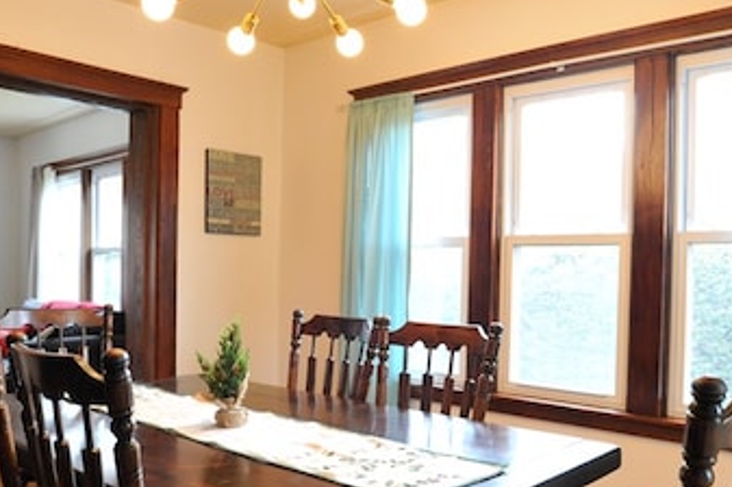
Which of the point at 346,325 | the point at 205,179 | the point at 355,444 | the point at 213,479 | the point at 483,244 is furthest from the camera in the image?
the point at 205,179

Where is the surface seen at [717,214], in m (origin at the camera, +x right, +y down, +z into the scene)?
(1.49, -0.12, 2.82)

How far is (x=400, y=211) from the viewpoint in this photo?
3.75 meters

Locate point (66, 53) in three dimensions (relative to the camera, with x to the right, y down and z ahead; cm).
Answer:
(-152, -96, 367)

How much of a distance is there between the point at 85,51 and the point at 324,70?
1334 mm

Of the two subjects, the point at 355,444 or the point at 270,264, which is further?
the point at 270,264

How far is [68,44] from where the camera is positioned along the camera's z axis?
368cm

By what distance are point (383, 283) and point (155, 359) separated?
4.52 ft

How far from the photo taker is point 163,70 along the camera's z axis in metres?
4.04

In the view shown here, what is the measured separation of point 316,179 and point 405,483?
304 cm

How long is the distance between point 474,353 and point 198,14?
2650 millimetres

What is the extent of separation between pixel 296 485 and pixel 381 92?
2839 millimetres

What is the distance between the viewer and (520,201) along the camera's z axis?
3.46 m

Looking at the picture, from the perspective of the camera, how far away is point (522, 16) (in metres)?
3.38

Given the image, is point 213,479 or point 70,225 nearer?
point 213,479

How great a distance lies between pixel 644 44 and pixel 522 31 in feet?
2.08

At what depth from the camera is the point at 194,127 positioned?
416 centimetres

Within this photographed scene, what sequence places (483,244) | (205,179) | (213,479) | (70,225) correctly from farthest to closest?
(70,225)
(205,179)
(483,244)
(213,479)

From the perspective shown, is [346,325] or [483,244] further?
[483,244]

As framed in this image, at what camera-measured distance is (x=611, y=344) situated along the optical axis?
307 centimetres

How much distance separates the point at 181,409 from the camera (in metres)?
2.24

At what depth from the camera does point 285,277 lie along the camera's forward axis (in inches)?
177

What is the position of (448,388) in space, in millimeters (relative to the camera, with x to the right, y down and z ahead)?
(290, 503, 2337)
